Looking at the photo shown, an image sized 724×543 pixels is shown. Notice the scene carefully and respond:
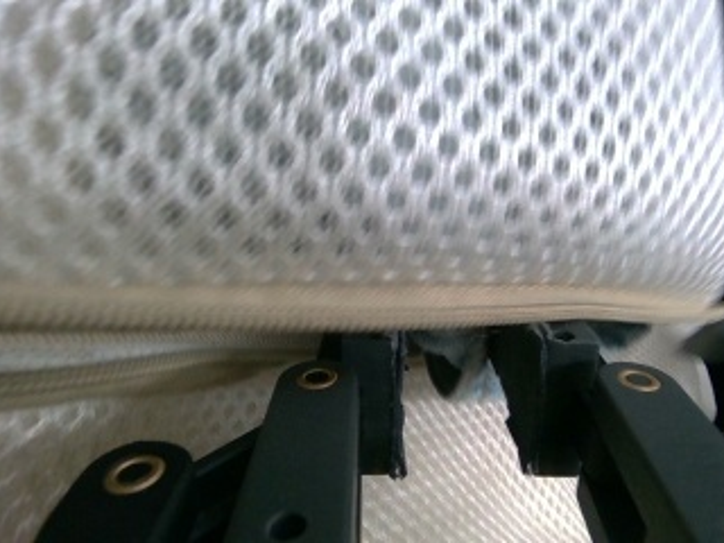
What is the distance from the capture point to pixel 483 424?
11.8 centimetres

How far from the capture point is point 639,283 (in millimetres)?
102

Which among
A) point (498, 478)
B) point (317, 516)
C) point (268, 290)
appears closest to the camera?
point (317, 516)

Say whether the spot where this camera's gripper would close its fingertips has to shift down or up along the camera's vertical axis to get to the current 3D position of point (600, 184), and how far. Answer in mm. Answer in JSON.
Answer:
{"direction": "up", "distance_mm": 24}

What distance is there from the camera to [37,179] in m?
0.07

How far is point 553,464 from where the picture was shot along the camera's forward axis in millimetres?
82

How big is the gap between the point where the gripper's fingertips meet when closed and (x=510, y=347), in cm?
2.6

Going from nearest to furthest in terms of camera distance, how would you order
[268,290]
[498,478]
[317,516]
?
[317,516] < [268,290] < [498,478]

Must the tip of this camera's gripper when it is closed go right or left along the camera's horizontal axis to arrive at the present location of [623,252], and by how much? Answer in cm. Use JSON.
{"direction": "right", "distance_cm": 3.4}

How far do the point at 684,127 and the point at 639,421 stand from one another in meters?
0.07

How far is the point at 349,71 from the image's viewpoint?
0.246ft

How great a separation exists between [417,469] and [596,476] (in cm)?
5.1

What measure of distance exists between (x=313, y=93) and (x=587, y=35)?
50mm

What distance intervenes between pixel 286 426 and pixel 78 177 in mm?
46

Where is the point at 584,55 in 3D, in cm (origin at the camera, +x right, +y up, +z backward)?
(4.0, 3.8, -8.4)

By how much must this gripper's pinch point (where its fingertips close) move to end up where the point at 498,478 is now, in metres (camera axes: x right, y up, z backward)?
(0.016, -0.047, -0.013)

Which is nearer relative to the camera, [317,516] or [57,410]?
[317,516]

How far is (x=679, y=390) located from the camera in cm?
6.9

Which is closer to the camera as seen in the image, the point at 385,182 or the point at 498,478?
the point at 385,182

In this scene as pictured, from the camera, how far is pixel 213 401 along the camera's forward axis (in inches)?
3.36

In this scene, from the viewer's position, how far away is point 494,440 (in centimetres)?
12.0

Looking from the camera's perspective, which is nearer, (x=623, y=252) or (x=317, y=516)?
(x=317, y=516)

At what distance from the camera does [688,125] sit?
93mm

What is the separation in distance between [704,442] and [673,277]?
5.8 cm

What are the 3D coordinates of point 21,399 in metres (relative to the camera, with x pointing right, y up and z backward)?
(-0.048, -0.018, -0.073)

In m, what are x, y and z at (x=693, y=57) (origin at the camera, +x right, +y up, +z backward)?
(0.066, 0.042, -0.091)

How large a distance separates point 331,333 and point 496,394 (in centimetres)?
5.1
